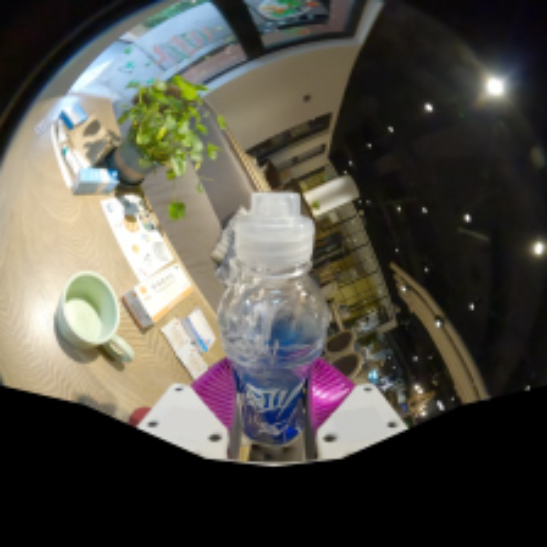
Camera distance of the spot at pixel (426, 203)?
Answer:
The camera is 281.3 centimeters from the spot at pixel (426, 203).
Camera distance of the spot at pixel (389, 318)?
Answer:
The camera is 640.9 centimeters from the spot at pixel (389, 318).
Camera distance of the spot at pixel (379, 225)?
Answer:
The camera is 551.1 centimeters from the spot at pixel (379, 225).
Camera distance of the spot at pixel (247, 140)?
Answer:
The camera is 274.4 centimeters from the spot at pixel (247, 140).
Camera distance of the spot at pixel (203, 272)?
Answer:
The camera is 101.9 centimeters from the spot at pixel (203, 272).
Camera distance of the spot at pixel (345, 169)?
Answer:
The camera is 519.2 centimeters from the spot at pixel (345, 169).
